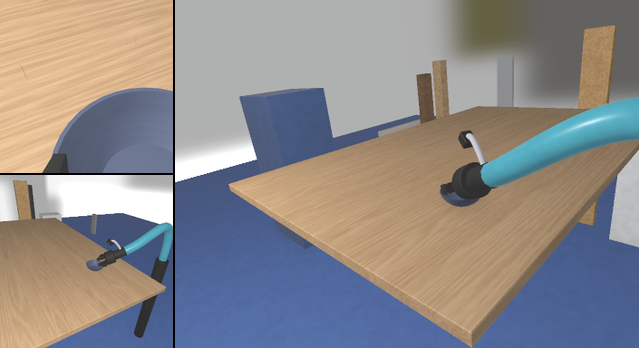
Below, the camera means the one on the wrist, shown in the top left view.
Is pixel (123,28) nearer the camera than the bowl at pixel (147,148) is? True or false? False.
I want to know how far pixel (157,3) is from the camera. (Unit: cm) 31.5 cm.
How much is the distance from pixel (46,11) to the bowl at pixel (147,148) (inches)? 8.1 in.
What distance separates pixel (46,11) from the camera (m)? 0.321 m.
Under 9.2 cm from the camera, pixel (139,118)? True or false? False.
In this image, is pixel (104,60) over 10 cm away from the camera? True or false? True.
